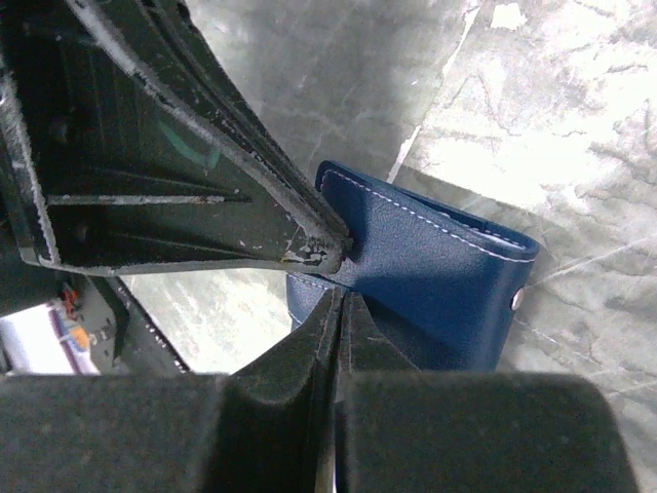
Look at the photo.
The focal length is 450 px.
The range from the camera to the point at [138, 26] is 0.10 m.
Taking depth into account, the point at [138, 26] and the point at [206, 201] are 0.04 m apart.
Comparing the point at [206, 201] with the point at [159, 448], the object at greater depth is the point at [206, 201].
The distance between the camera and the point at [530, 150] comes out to 0.11 m.
